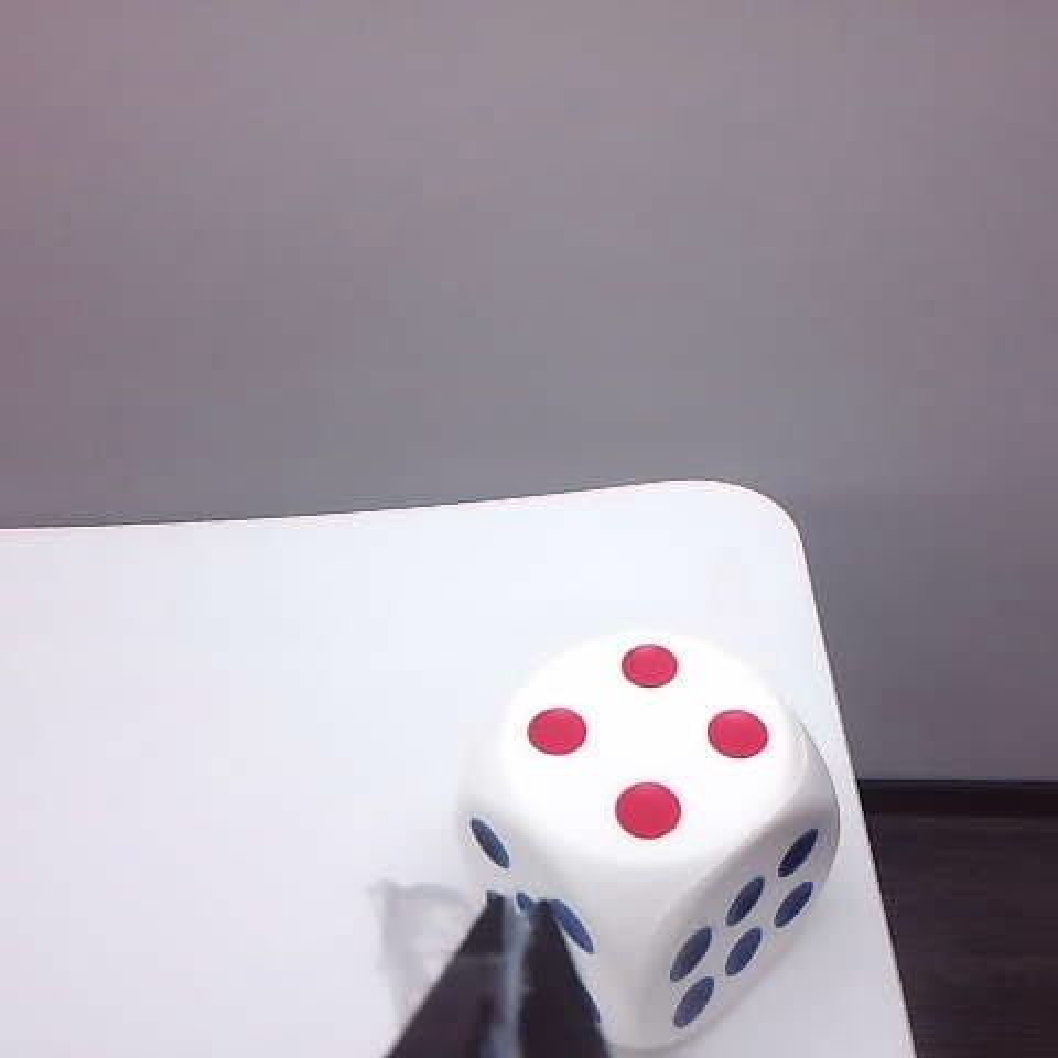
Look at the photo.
Suppose a detector swapped the horizontal pixel positions of the dice at 646,792 and the dark baseboard strip, with x growing rightward. Would the x-value it gives the dark baseboard strip be too small or too large?
=> Too small
If the dice at 646,792 and the dark baseboard strip traded places, would the dice at 646,792 then be on the right or left of the dark baseboard strip in the photo?
=> Right
Towing the dice at 646,792 and the dark baseboard strip away from the lens together, is the dice at 646,792 the trailing one?
=> Yes
